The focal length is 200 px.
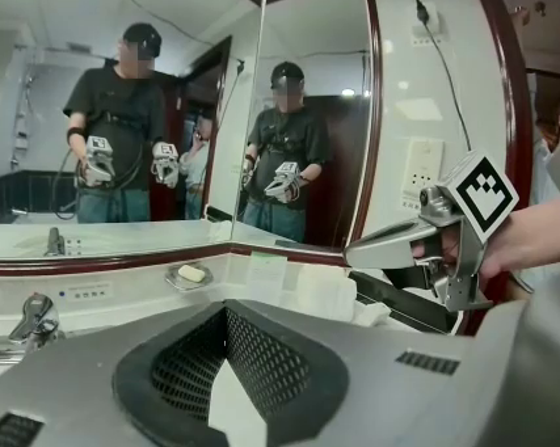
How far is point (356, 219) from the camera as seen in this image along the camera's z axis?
0.606m

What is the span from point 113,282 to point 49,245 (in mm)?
206

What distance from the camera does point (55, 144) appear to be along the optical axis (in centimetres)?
108.0

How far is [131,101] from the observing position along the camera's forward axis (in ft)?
2.081

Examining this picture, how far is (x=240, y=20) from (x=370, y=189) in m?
1.168

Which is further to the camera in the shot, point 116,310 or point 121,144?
point 121,144

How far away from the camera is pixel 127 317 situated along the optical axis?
1.057 ft

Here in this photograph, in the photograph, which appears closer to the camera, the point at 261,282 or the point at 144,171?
the point at 261,282

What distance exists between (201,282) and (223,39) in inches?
53.71

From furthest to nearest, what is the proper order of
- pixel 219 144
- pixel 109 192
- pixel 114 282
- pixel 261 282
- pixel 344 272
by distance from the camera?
pixel 219 144, pixel 109 192, pixel 344 272, pixel 261 282, pixel 114 282

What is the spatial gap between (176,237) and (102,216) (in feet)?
1.334

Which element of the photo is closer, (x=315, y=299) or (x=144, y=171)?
(x=315, y=299)

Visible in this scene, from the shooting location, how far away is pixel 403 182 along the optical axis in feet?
1.741

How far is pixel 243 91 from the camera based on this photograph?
33.31 inches

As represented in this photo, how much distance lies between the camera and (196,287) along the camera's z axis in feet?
1.286

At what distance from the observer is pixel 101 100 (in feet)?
1.742

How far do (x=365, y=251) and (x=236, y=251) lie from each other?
1.297ft

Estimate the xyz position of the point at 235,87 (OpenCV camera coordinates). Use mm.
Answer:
(-198, -711, 870)

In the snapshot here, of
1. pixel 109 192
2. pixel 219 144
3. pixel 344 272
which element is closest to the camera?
pixel 344 272

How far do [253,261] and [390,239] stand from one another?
1.154 ft

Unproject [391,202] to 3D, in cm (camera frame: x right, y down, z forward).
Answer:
(31.9, -5.3, 55.8)

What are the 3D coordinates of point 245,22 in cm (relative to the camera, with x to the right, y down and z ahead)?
(-10.9, -110.7, 77.5)

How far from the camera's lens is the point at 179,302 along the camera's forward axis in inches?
16.99
